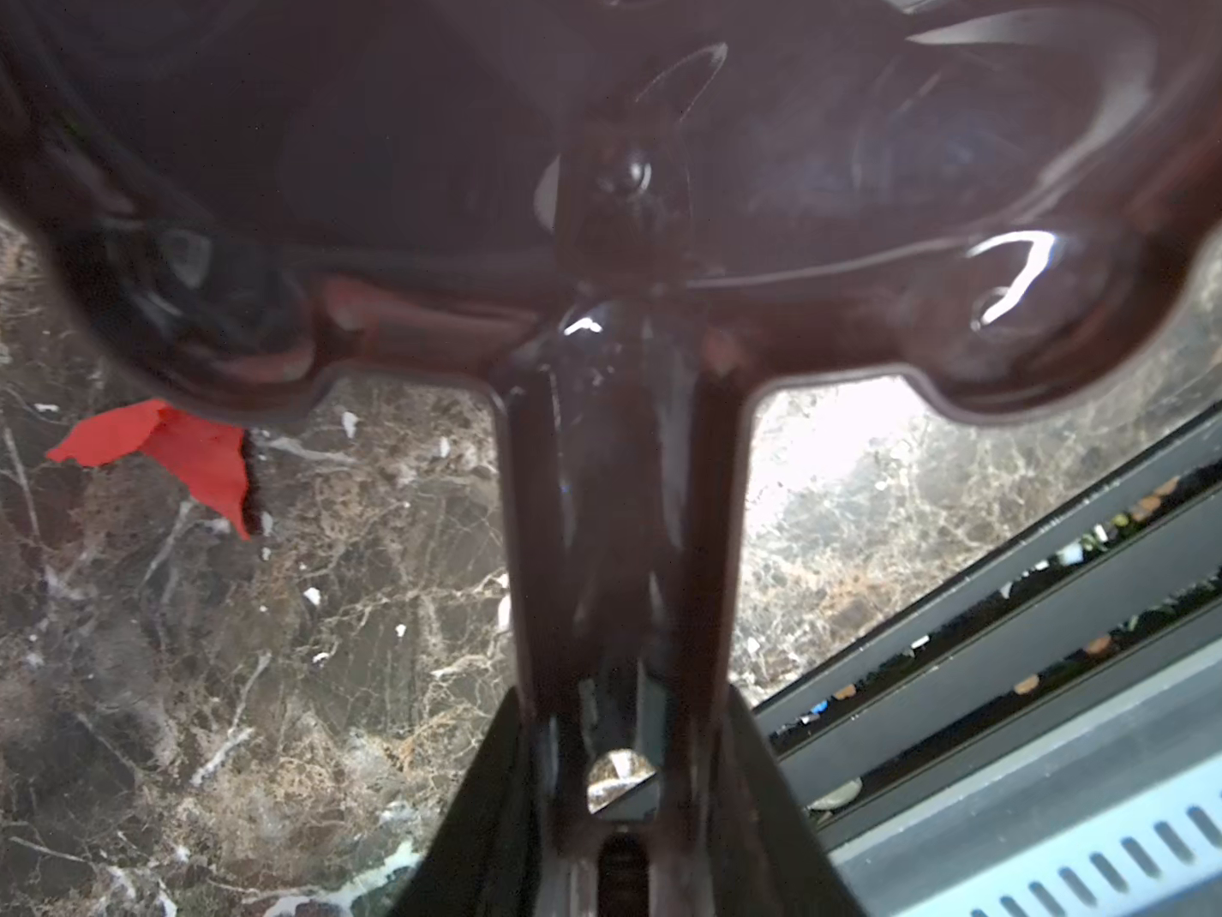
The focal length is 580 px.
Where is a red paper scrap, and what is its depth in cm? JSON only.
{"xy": [196, 447], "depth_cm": 21.2}
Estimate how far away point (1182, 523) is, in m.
0.168
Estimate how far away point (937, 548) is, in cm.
18.1
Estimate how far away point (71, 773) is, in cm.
26.6
